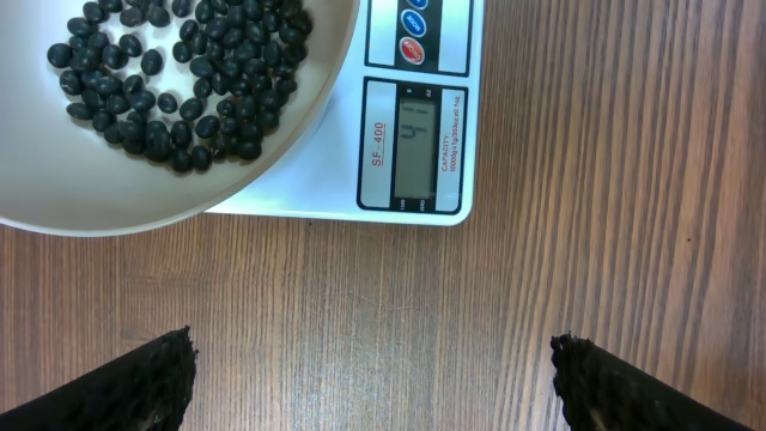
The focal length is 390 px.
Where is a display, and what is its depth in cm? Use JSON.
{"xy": [415, 145], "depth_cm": 20.2}
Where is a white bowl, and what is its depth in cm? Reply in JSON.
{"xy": [80, 190], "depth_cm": 15.0}
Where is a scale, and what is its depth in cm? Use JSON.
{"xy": [378, 167], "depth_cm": 20.0}
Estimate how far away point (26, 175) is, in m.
0.143
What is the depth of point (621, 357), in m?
0.228
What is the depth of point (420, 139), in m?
0.203
